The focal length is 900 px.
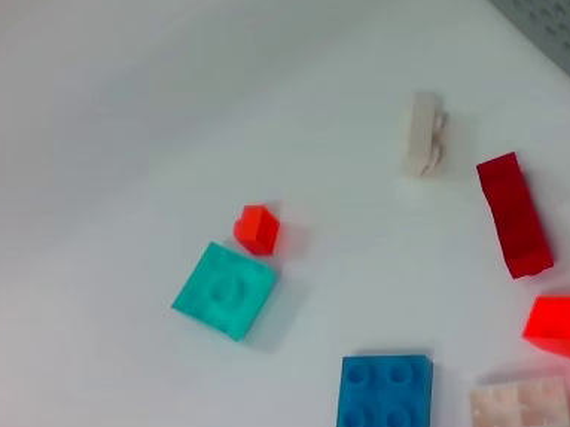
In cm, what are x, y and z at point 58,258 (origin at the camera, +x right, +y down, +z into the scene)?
(-10.3, 2.0, 42.6)

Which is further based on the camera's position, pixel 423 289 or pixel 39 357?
pixel 39 357

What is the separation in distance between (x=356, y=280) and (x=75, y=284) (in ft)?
0.45

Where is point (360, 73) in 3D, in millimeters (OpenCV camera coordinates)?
(34, -62, 396)

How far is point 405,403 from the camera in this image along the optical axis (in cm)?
30.8

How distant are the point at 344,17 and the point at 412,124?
85mm

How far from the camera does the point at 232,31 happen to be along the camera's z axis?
0.45 meters

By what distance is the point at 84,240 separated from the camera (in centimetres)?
42.4

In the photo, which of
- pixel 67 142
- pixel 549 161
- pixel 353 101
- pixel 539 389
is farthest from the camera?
pixel 67 142

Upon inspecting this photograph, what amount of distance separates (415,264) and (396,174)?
4.2 centimetres

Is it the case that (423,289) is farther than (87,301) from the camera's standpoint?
No

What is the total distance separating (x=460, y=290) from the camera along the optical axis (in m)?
0.33

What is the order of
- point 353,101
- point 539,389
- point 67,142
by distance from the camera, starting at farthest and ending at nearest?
1. point 67,142
2. point 353,101
3. point 539,389

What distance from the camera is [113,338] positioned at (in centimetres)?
38.9

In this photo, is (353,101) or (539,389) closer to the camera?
(539,389)

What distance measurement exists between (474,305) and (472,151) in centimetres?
6.5

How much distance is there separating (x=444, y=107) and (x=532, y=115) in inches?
1.48

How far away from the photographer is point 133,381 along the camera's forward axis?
0.37 meters

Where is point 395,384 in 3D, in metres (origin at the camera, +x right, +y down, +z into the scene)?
(0.038, 0.059, 0.313)

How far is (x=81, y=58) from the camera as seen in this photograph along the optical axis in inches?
19.13

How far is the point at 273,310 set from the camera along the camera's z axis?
360mm

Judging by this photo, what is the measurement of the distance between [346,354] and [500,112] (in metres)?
0.11

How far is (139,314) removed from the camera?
389 millimetres
